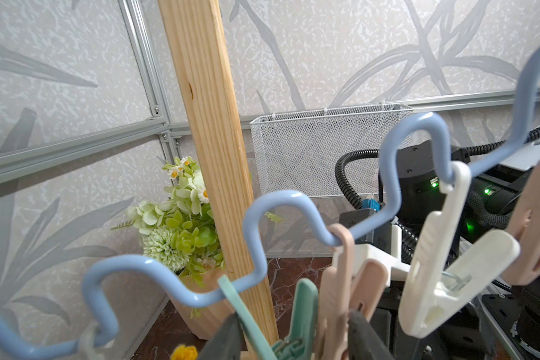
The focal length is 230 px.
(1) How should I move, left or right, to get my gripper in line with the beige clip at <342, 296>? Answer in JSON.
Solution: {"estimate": "right"}
